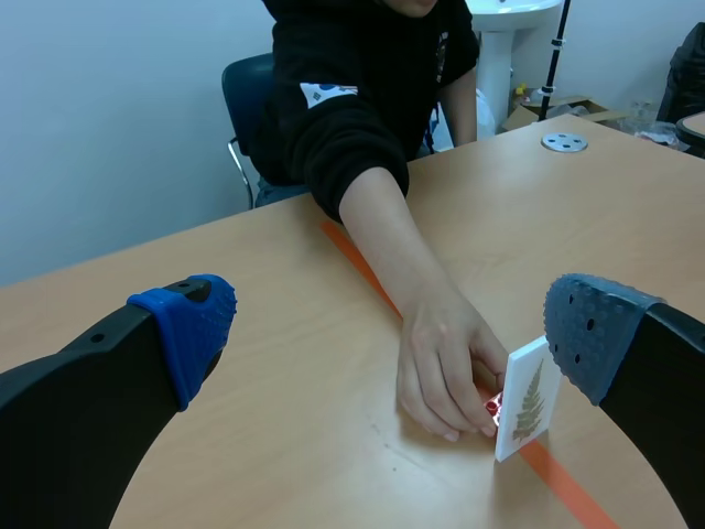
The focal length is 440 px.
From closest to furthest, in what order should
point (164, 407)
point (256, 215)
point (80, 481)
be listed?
point (80, 481), point (164, 407), point (256, 215)

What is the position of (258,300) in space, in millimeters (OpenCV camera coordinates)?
(-110, 31, 486)

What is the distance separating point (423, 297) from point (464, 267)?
14.0cm

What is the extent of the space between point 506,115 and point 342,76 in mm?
2236

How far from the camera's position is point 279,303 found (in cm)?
48.1

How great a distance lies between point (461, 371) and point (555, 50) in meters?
1.68

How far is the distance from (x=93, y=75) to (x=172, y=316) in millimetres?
922

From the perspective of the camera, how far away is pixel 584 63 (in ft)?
7.75

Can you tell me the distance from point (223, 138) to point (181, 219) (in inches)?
8.65

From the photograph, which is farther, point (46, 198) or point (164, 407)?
point (46, 198)

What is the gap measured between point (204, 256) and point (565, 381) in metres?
0.44

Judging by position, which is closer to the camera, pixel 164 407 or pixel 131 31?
pixel 164 407

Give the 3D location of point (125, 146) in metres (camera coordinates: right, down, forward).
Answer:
(-0.478, -0.263, 0.888)

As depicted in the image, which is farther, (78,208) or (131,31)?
(78,208)

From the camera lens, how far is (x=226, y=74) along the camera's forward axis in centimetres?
82.7

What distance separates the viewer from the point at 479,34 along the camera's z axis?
2268 millimetres

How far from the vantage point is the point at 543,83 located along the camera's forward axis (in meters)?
2.54

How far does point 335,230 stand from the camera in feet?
1.92

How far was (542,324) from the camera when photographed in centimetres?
43.2

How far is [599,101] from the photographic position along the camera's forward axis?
2.48 metres

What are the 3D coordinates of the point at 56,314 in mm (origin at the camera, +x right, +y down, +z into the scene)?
(-342, 48, 490)

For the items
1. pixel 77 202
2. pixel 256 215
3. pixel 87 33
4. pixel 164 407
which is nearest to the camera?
pixel 164 407

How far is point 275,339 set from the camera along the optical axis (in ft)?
1.44
